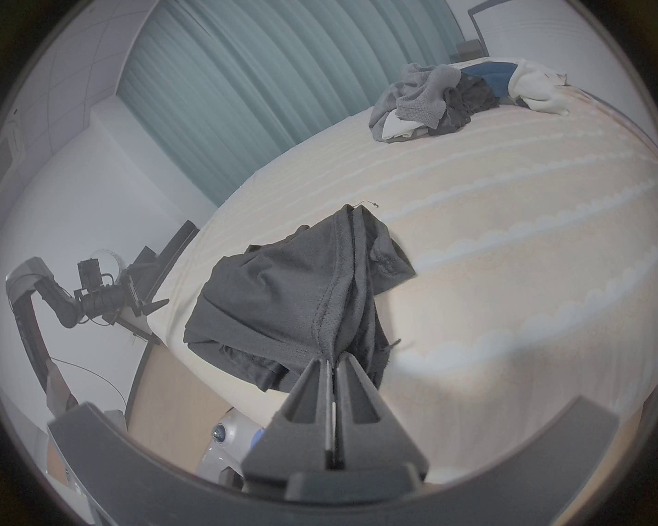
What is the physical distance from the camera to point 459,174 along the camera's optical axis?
0.168m

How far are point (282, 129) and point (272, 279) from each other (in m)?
1.794

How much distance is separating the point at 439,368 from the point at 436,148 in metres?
0.302

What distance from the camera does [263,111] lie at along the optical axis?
1.263 metres

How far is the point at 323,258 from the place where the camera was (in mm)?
154

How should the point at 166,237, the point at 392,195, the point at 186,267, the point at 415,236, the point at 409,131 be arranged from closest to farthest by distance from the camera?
the point at 415,236
the point at 392,195
the point at 409,131
the point at 186,267
the point at 166,237

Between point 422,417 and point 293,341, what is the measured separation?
10.1 cm

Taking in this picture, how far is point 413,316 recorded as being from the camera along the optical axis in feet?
0.367

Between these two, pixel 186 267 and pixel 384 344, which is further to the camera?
pixel 186 267

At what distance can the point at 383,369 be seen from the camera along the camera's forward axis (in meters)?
0.098

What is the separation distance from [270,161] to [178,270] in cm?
149.9

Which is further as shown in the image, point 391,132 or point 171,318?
point 171,318

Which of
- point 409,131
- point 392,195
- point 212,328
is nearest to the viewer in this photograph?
point 212,328

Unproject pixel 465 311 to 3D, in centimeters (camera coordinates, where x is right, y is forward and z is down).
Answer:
(8.7, 9.4, 3.1)

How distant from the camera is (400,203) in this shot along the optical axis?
0.191 meters

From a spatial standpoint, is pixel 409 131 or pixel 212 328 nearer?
pixel 212 328

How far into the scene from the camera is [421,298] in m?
0.117

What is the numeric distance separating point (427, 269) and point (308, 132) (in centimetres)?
174.9

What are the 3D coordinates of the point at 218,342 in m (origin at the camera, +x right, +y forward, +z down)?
(-0.134, 0.183, 0.096)

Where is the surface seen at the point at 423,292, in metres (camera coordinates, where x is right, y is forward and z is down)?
(0.068, 0.119, 0.021)

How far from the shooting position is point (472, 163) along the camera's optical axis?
16.7 cm

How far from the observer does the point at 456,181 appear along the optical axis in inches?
6.51

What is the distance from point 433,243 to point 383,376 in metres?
0.112
